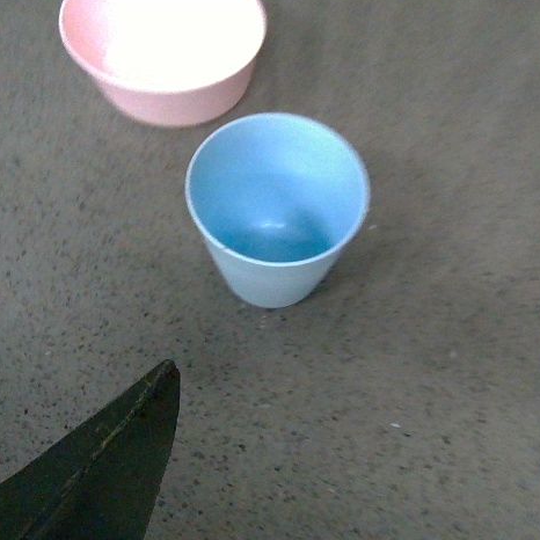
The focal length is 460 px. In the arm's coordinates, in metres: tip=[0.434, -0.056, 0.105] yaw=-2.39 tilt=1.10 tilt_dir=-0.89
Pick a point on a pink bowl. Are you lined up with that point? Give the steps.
Pink bowl: at (169, 50)
Going straight down, the gripper lands at: (300, 475)
Offset right in the image ≈ -0.111 m
Offset up in the image ≈ 0.274 m
Image right, in the arm's axes = (cos(yaw), sin(yaw)) = (cos(-2.39), sin(-2.39)) = (-0.731, -0.683)
Image up, in the arm's axes = (-sin(yaw), cos(yaw)) = (0.683, -0.731)
Move = offset right × image right + offset up × image up = -0.111 × (-0.731, -0.683) + 0.274 × (0.683, -0.731) = (0.268, -0.124) m
Goal = tip + move = (0.434, -0.056) + (0.268, -0.124) = (0.702, -0.180) m
Length of the move = √(0.268² + (-0.124)²) = 0.295 m
Lined up (within 0.02 m)? 0.295 ≥ 0.02, so no
